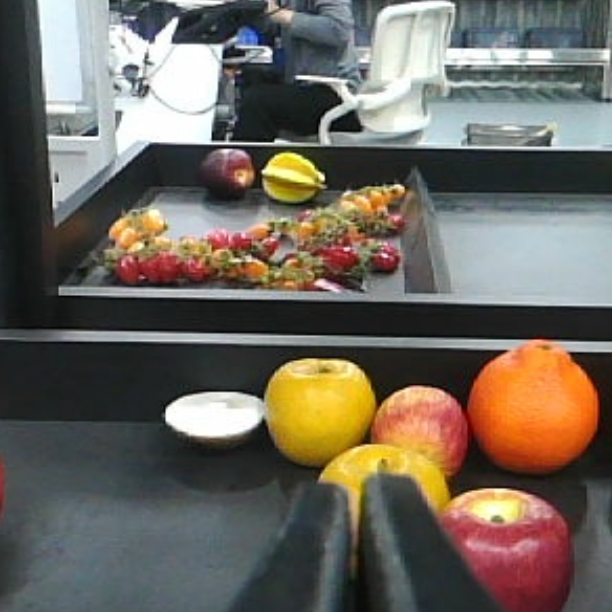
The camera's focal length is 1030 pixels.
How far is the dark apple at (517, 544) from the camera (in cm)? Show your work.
True size ≈ 7.8 cm
Opposite edges: (470, 490), (564, 599)
Size in pixels = sqrt((564 - 470)^2 + (599 - 490)^2) = 144 px
Distance from the camera = focal length * true size / size in pixels = 1030 * 7.8 / 144 = 55.8 cm
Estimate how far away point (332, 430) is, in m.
0.746
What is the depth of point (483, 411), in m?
0.760
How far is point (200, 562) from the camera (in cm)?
65.5
